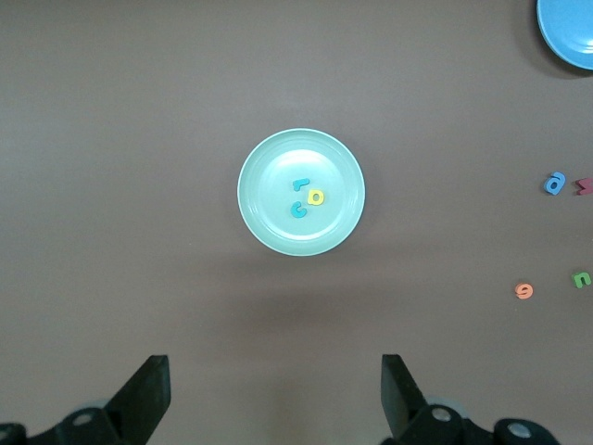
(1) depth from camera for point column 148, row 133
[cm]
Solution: 57.3 cm
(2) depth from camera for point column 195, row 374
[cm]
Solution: 63.6 cm
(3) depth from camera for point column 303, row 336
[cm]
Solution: 62.0 cm
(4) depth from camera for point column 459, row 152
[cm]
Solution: 56.5 cm
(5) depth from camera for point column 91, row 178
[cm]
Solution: 58.7 cm
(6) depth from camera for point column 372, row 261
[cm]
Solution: 59.6 cm
